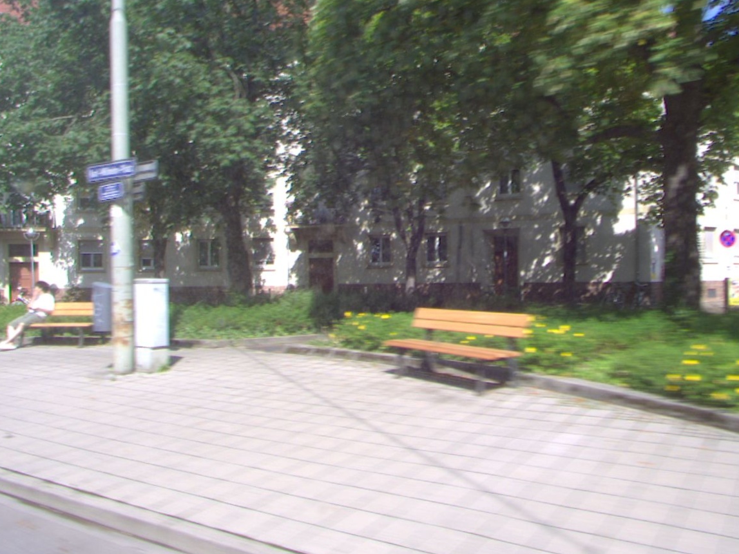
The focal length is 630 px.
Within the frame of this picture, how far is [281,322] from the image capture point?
13295 mm

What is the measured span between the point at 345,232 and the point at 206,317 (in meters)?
19.9

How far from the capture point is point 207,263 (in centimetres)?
3515

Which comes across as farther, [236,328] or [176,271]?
[176,271]

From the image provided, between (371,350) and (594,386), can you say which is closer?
(594,386)

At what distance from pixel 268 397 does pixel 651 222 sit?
22774 millimetres

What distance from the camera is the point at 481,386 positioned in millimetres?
7240

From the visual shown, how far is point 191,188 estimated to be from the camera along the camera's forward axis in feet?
61.4

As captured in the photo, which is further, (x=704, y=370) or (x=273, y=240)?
(x=273, y=240)

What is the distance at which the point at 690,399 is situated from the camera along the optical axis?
18.7ft

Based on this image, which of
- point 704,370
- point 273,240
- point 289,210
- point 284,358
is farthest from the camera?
point 273,240

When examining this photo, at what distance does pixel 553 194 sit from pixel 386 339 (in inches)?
828

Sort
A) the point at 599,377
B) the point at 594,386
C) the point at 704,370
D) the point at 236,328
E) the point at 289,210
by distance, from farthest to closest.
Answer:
the point at 289,210
the point at 236,328
the point at 599,377
the point at 594,386
the point at 704,370

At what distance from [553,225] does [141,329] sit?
22408 mm

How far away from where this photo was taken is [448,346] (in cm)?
873

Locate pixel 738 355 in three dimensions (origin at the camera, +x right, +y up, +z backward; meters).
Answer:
(3.21, -0.66, -5.28)

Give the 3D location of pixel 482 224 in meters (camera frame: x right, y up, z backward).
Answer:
(5.46, 2.44, -30.23)

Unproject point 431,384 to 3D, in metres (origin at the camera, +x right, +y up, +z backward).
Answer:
(0.76, -1.27, -7.71)

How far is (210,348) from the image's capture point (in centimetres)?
1197

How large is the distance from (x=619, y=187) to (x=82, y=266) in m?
27.1

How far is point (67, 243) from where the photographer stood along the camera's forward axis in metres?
34.2

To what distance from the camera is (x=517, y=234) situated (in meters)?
29.7

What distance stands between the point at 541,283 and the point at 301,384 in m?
22.5
